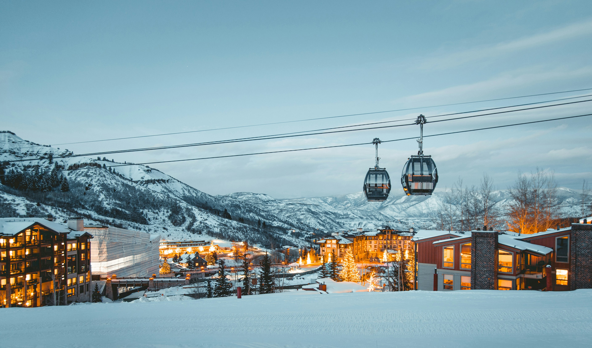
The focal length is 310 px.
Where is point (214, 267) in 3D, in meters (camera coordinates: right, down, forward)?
(-16.69, 19.13, 63.56)

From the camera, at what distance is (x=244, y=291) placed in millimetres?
31734

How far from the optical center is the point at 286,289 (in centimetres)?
3412

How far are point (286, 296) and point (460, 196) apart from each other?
30535mm

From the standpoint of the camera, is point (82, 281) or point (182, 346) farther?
point (82, 281)

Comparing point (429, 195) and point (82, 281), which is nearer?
point (429, 195)

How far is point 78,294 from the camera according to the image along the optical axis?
36188 millimetres

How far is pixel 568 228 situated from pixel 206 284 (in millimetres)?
35798

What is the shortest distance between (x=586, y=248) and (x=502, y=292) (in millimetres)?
9201

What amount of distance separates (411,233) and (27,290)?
69.2m

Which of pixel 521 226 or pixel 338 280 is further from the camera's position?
pixel 338 280

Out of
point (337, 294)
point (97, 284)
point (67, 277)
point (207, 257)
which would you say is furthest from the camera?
point (207, 257)

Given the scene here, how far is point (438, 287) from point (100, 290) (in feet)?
132

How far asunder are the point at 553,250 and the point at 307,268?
157ft

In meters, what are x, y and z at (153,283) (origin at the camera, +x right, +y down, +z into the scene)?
(-20.06, 15.42, 43.94)

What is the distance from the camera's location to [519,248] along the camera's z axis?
17.9 metres

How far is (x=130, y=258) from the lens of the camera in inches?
1932

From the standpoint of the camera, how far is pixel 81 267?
120 feet

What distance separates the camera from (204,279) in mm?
45562

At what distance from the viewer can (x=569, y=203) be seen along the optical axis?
45688 millimetres

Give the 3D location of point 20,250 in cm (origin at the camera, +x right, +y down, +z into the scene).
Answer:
(-2519, 695, 2844)

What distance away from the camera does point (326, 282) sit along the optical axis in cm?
2417

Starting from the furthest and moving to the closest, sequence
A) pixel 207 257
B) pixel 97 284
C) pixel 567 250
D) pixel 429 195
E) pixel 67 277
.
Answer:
1. pixel 207 257
2. pixel 97 284
3. pixel 67 277
4. pixel 567 250
5. pixel 429 195
